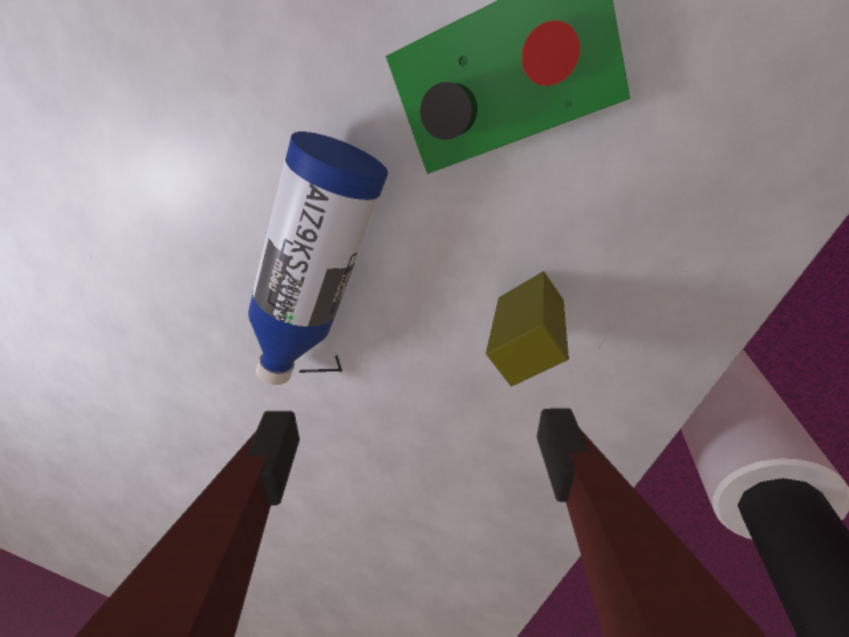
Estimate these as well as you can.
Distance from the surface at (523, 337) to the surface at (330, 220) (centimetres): 14
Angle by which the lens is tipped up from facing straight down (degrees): 30
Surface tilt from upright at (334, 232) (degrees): 51
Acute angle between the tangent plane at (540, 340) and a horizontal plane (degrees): 0
